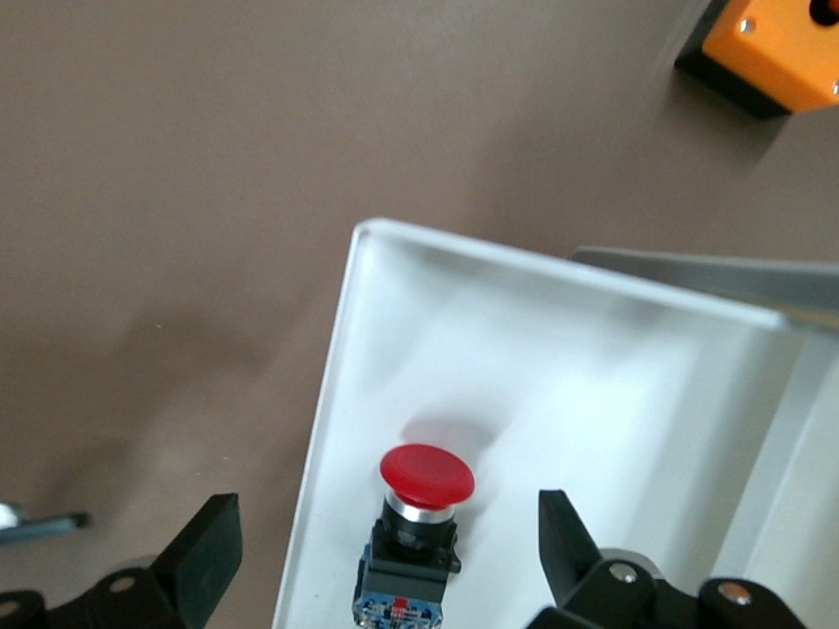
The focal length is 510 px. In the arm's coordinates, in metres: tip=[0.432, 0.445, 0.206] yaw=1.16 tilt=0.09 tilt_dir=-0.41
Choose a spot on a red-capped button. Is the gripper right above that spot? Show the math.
Red-capped button: at (426, 477)
Going straight down, the gripper lands at: (395, 432)
Gap right in the image ~ 0.013 m
Gap up in the image ~ -0.010 m
Image right, in the arm's axes = (cos(yaw), sin(yaw)) = (cos(1.16), sin(1.16)) = (0.399, 0.917)
Image up, in the arm's axes = (-sin(yaw), cos(yaw)) = (-0.917, 0.399)
Move = gap right * image right + gap up * image up = 0.013 * (0.399, 0.917) + (-0.010) * (-0.917, 0.399) = (0.014, 0.008) m
Target = tip + move = (0.432, 0.445) + (0.014, 0.008) = (0.446, 0.453) m
Distance to move = sqrt(0.014**2 + 0.008**2) = 0.016 m
Lined up (within 0.02 m)? 0.016 < 0.02, so yes
